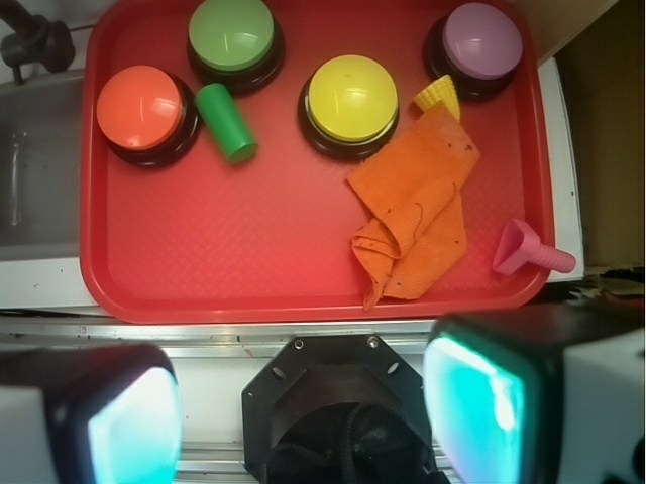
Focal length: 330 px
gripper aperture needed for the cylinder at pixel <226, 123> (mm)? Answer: 29 millimetres
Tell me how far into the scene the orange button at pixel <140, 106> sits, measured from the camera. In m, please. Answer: 0.258 metres
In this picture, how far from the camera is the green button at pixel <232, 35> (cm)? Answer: 26.0 centimetres
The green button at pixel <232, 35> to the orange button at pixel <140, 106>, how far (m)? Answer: 0.093 metres
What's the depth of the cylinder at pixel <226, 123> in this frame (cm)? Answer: 26.1 centimetres
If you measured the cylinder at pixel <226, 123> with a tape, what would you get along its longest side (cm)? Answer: 6.6 centimetres
